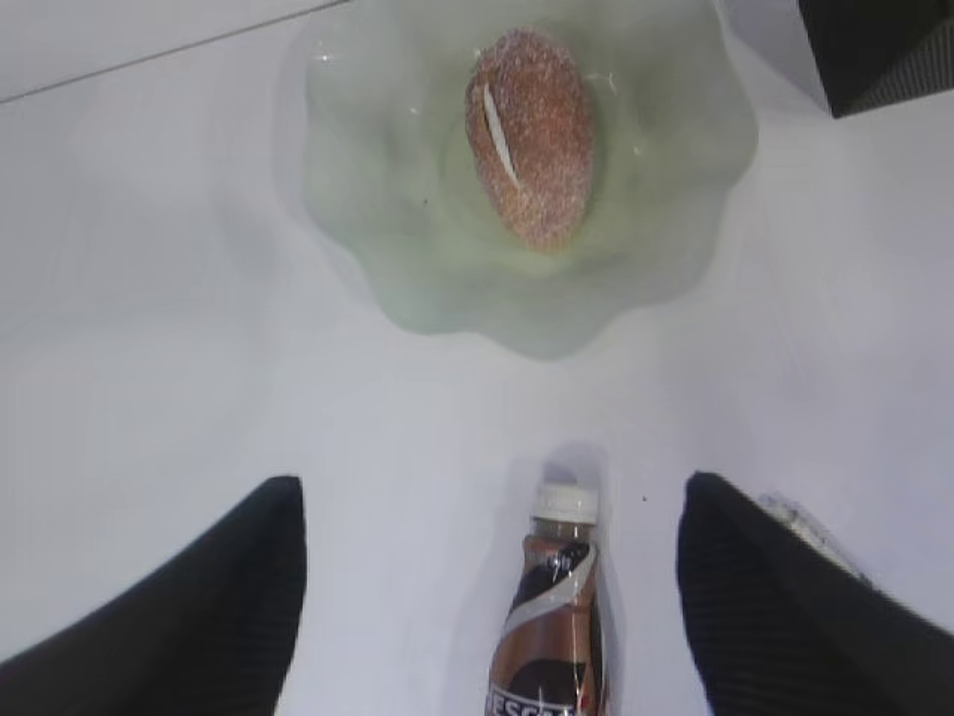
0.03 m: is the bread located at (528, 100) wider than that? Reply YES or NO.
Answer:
YES
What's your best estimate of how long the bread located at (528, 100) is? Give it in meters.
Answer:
0.103 m
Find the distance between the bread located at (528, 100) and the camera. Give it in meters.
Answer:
0.339 m
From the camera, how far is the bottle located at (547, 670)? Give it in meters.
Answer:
0.328 m
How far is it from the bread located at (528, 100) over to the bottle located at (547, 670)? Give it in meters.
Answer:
0.258 m
